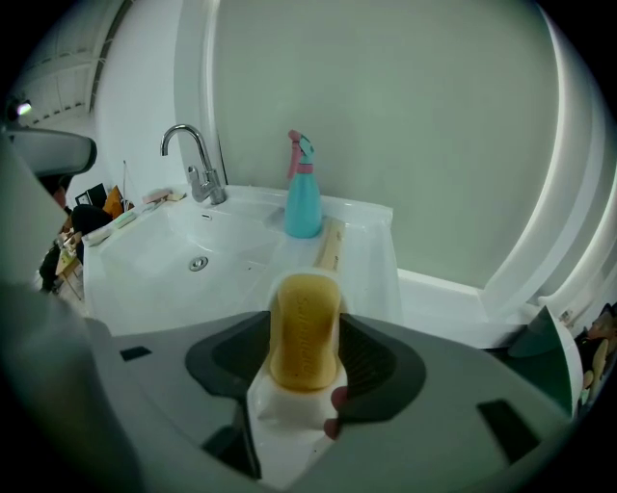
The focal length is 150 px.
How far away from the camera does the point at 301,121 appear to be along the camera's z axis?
0.42m

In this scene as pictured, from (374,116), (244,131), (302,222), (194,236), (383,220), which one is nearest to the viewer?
(302,222)

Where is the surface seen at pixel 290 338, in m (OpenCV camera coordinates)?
(-0.012, 0.065, 0.089)

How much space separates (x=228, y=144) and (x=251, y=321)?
0.77m

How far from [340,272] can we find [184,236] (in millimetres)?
582

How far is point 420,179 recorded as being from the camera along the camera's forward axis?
15.77 inches

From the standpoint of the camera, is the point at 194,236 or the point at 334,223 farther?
the point at 194,236

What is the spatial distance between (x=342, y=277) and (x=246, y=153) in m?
0.65

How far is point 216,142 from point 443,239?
3.665ft

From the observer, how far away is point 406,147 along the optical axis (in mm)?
363

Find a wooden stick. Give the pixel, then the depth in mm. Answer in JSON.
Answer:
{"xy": [330, 247], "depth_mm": 265}

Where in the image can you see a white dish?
(284, 424)

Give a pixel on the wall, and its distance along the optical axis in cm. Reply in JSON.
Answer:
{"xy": [405, 144], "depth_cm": 36.0}

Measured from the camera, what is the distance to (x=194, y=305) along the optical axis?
11.75 inches

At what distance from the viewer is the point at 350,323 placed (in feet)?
0.25

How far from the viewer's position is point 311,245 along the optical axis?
0.953ft

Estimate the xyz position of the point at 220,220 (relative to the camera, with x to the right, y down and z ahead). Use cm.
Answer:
(-25.4, -6.6, 37.8)

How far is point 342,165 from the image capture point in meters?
0.47

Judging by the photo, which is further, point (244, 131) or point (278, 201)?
point (244, 131)

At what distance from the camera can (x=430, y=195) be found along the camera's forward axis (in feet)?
1.36
